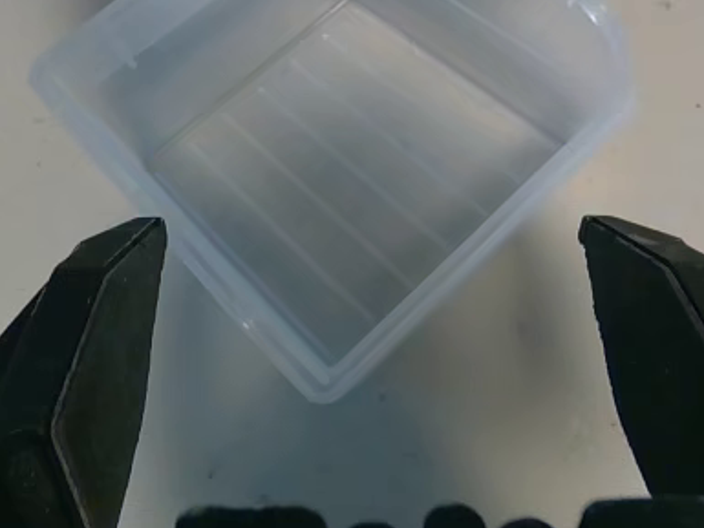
What is the depth value of the surface at 293,404 in centimetres? 16.6 cm.
Could you estimate how far the surface at 489,240 is from the camera in centimetres? 15.9 cm.
Compute the depth of the surface at 626,267 in camera coordinates. In centimetres, please. 11.0 cm.
Check whether the distance from the camera to the surface at 648,313 exceeds 7 cm. Yes.
